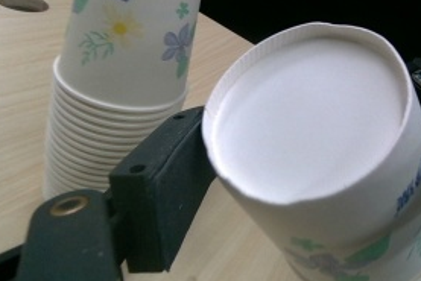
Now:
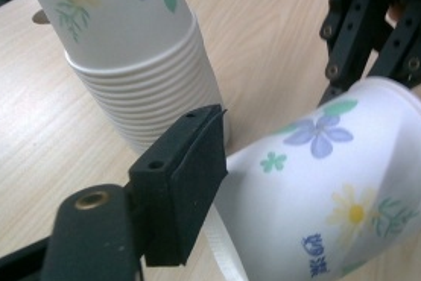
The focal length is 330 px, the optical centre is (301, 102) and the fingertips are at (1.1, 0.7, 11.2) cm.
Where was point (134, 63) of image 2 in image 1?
[115, 103]
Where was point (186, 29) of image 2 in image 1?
[176, 96]
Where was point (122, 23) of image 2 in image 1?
[134, 70]
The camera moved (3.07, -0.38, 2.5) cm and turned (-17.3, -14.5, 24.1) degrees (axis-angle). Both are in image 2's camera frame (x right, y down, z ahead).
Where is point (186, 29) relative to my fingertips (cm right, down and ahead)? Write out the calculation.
Match in image 1: (176, 96)
Lens distortion: small
Without the rotation = (176, 96) rotated by (17.3, 14.5, -24.1) degrees = (248, 33)
Parallax in x = 248 - 186 = 62 px
Pixels from centre = 248 - 301 = -53 px
Depth = (focal length * move right - pixels from centre * move ahead) / parallax = (330 * 3.07 - (-53) * 2.5) / 62 = (1013.1 - (-132.5)) / 62 = 1145.6 / 62 = 18.5 cm
Right of the camera = (x - centre x) * depth / focal length = (186 - 301) * 18.5 / 330 = -6.4 cm
Down from the camera = (y - centre y) * depth / focal length = (29 - 102) * 18.5 / 330 = -4.1 cm
From the fingertips = (right, down, depth) - fingertips = (-6.4, -4.1, 18.5) - (1.1, 0.7, 11.2) = (-7.5, -4.8, 7.3) cm
Is that point where the fingertips would close? no
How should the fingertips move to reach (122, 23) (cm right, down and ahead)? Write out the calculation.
Match in image 1: (134, 70)
Lens distortion: small
Without the rotation = (134, 70) rotated by (17.3, 14.5, -24.1) degrees = (204, 27)
Parallax in x = 204 - 122 = 82 px
Pixels from centre = 204 - 301 = -97 px
Depth = (focal length * move right - pixels from centre * move ahead) / parallax = (330 * 3.07 - (-97) * 2.5) / 82 = (1013.1 - (-242.5)) / 82 = 1255.6 / 82 = 15.3 cm
Right of the camera = (x - centre x) * depth / focal length = (122 - 301) * 15.3 / 330 = -8.3 cm
Down from the camera = (y - centre y) * depth / focal length = (23 - 102) * 15.3 / 330 = -3.7 cm
From the fingertips = (right, down, depth) - fingertips = (-8.3, -3.7, 15.3) - (1.1, 0.7, 11.2) = (-9.4, -4.4, 4.1) cm
Is that point where the fingertips would close? no
